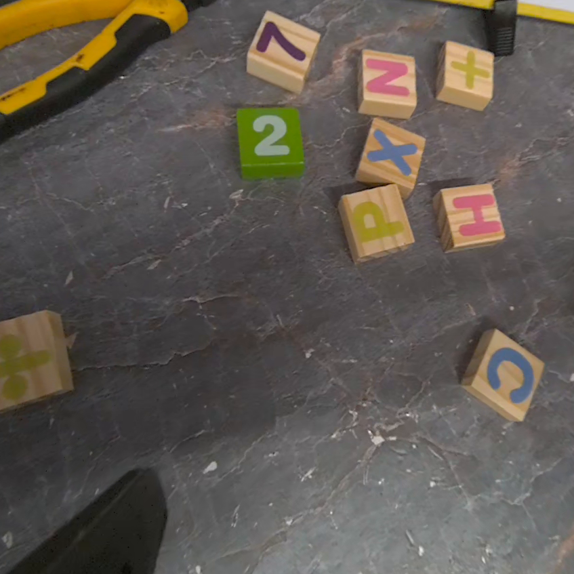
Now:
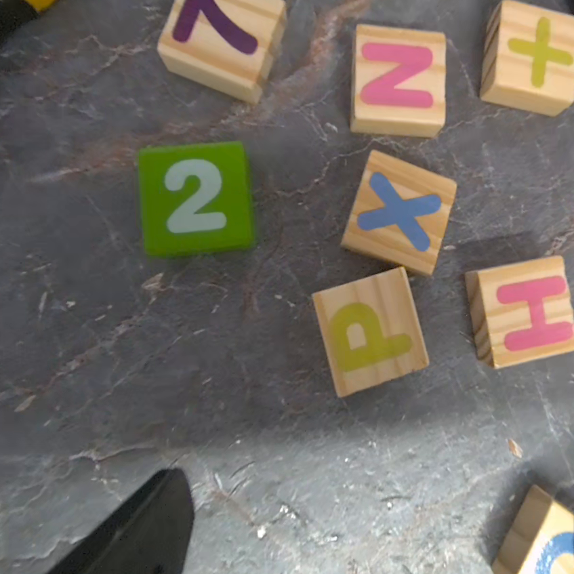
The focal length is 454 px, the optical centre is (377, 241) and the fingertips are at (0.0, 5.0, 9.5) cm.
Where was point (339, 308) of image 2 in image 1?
[358, 204]
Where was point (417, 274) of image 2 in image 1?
[404, 189]
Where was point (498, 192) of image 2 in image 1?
[450, 153]
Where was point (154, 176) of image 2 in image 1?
[247, 123]
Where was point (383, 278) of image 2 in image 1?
[383, 189]
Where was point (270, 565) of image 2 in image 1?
[314, 376]
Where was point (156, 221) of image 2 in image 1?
[247, 148]
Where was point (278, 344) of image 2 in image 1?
[317, 236]
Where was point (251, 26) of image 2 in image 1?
[301, 46]
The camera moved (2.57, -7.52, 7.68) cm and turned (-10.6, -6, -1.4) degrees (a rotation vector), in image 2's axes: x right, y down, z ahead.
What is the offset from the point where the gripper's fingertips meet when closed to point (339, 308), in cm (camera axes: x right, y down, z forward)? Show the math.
In image 1: (358, 204)
Lens distortion: small
With the camera's turn undone = (358, 204) rotated by (10.6, 6, 1.4) degrees = (408, 117)
Shift in y = 117 - 308 = -191 px
Pixels from centre = 117 - 241 = -124 px
Depth = (focal length * move down - pixels from centre * move ahead) / shift = (454 * (-7.52) - (-124) * 7.68) / (-191) = (-3414.08 - (-952.32)) / (-191) = -2461.76 / (-191) = 12.9 cm
Right of the camera = (x - centre x) * depth / focal length = (339 - 377) * 12.9 / 454 = -1.1 cm
Down from the camera = (y - centre y) * depth / focal length = (308 - 241) * 12.9 / 454 = 1.9 cm
Offset = (right, down, depth) - fingertips = (-1.1, 1.9, 12.9) - (0.0, 5.0, 9.5) = (-1.1, -3.1, 3.4) cm
If I closed now, would that point be between the fingertips? no
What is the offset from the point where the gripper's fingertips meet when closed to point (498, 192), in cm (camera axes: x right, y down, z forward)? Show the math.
In image 1: (450, 153)
Lens distortion: small
With the camera's turn undone = (450, 153) rotated by (10.6, 6, 1.4) degrees = (509, 61)
Shift in y = 61 - 192 = -131 px
Pixels from centre = 61 - 241 = -180 px
Depth = (focal length * move down - pixels from centre * move ahead) / shift = (454 * (-7.52) - (-180) * 7.68) / (-131) = (-3414.08 - (-1382.4)) / (-131) = -2031.68 / (-131) = 15.5 cm
Right of the camera = (x - centre x) * depth / focal length = (498 - 377) * 15.5 / 454 = 4.1 cm
Down from the camera = (y - centre y) * depth / focal length = (192 - 241) * 15.5 / 454 = -1.7 cm
Offset = (right, down, depth) - fingertips = (4.1, -1.7, 15.5) - (0.0, 5.0, 9.5) = (4.1, -6.7, 6.0) cm
If I closed now, would that point be between the fingertips? no
